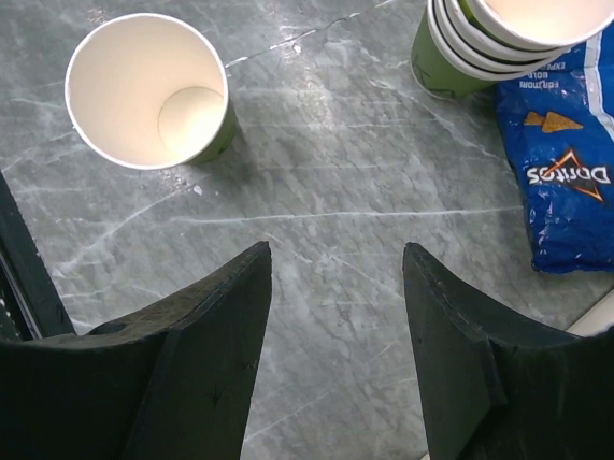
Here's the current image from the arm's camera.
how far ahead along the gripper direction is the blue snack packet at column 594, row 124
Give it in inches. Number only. 7.0
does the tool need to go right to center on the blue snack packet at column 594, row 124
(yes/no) yes
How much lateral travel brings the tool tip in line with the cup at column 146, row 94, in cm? left 14.5
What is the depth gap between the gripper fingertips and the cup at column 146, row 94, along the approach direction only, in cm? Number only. 17.2
